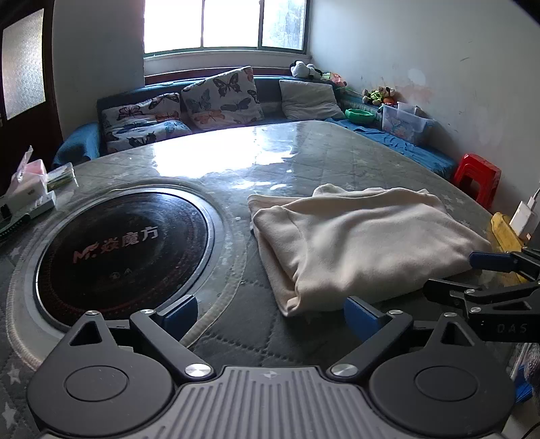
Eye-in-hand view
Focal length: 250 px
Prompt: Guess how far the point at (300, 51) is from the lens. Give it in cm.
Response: The point at (300, 51) sits about 264.1 centimetres away.

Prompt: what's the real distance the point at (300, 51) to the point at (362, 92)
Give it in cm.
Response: Approximately 123.1 centimetres.

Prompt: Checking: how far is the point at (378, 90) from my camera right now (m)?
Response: 1.989 metres or so.

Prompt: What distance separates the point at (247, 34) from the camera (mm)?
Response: Estimated at 2256 millimetres.

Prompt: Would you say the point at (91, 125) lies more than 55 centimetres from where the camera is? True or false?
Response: True.

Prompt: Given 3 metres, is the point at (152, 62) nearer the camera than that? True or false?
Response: True.

